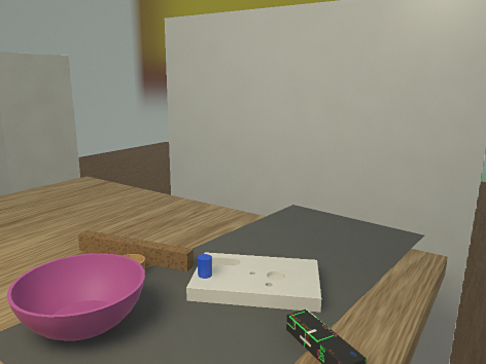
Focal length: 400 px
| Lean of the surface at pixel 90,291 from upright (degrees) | 47 |
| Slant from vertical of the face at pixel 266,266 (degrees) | 89 |
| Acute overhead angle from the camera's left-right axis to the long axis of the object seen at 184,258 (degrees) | 20 |
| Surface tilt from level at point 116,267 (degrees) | 71 |
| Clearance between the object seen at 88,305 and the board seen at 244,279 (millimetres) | 50 |
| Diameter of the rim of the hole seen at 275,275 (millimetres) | 21 |
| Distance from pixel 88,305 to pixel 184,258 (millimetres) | 124 |
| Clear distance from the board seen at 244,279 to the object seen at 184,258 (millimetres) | 13 |
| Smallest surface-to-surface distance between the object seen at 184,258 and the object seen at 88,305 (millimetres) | 74 |
